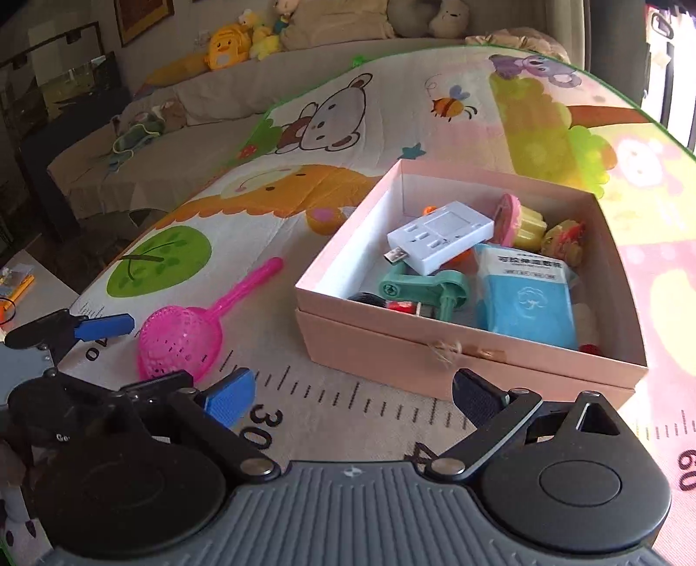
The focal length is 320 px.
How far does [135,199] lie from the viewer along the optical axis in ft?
3.394

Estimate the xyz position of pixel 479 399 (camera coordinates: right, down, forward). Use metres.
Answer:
(0.045, 0.038, 0.104)

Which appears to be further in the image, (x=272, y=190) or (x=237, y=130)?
(x=237, y=130)

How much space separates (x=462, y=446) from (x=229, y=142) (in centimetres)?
114.8

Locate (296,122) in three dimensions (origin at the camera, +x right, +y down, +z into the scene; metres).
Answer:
(-0.135, -0.412, 0.701)

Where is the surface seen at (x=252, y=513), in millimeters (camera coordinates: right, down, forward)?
(-16, 37, 43)

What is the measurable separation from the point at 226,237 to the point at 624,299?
380 millimetres

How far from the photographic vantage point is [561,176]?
324 millimetres

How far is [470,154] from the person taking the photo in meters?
0.408

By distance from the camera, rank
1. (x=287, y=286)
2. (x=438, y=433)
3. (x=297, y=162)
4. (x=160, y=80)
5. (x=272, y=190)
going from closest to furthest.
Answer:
(x=438, y=433), (x=287, y=286), (x=272, y=190), (x=297, y=162), (x=160, y=80)

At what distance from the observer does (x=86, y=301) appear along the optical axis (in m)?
0.303

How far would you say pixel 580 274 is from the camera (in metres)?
0.226

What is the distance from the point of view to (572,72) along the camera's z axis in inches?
12.99

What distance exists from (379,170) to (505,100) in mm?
229

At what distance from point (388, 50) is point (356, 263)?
3.656 feet

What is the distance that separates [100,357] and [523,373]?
338 mm

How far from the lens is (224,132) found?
3.681ft

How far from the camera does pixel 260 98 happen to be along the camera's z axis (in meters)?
1.238

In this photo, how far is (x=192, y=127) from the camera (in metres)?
1.395

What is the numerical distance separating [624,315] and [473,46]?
2.056 feet

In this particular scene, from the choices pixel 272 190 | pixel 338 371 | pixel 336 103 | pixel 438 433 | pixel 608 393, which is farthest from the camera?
pixel 336 103

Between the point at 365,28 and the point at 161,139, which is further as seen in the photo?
the point at 161,139
